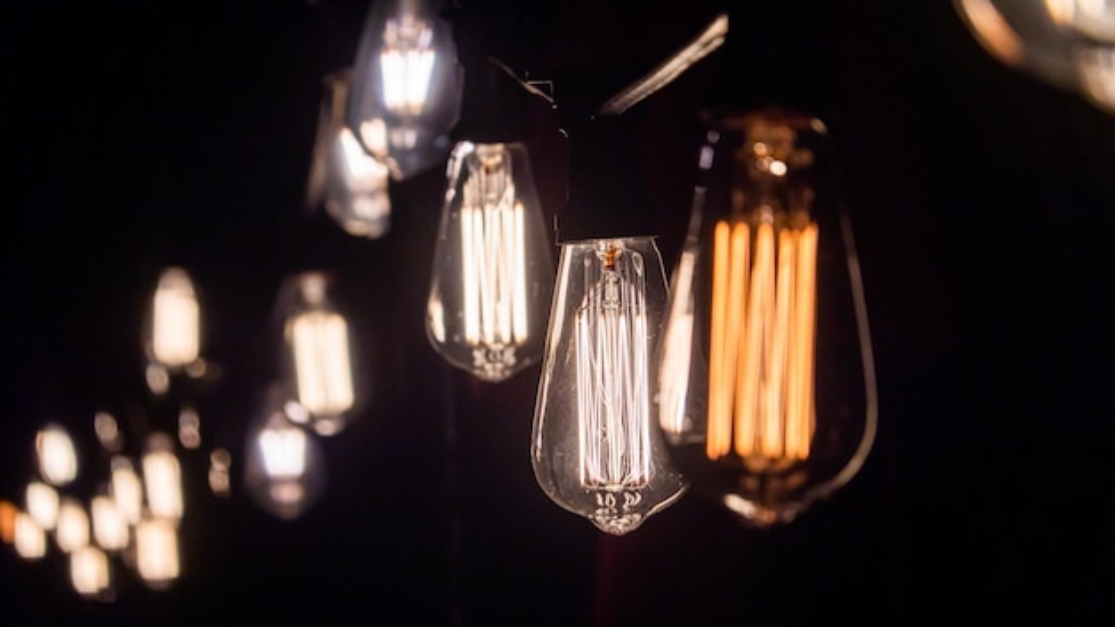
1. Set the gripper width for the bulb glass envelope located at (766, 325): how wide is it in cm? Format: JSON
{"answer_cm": 5.8}
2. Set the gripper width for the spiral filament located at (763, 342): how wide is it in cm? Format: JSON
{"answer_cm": 3.0}
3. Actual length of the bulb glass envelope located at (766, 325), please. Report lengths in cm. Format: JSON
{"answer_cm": 11.9}
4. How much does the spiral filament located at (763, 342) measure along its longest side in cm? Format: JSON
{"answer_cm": 7.4}
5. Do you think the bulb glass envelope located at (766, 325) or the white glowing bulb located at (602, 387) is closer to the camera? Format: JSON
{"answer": "bulb glass envelope"}
